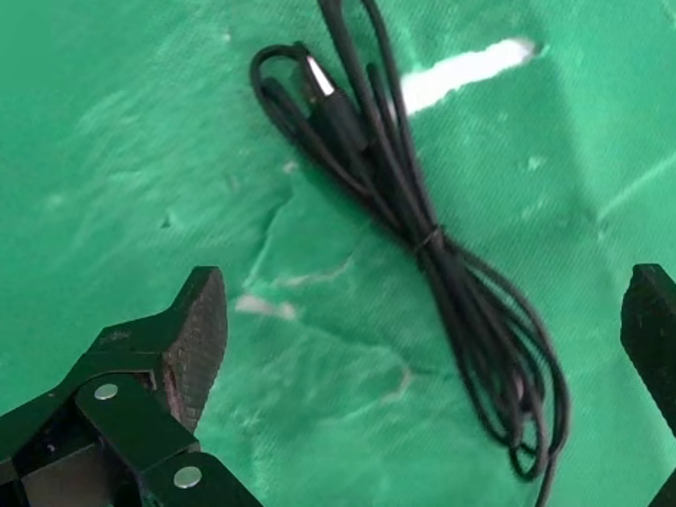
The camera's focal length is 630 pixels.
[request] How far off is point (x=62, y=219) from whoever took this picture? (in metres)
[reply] It's 0.172 metres away.
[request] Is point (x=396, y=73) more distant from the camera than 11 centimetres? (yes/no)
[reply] Yes
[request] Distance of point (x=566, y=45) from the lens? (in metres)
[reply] 0.180 metres or so.
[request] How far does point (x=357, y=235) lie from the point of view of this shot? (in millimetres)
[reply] It's about 179 millimetres away.
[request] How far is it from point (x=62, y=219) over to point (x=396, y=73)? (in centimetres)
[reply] The distance is about 9.8 centimetres.
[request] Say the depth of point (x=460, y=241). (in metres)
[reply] Roughly 0.181 metres from the viewpoint.
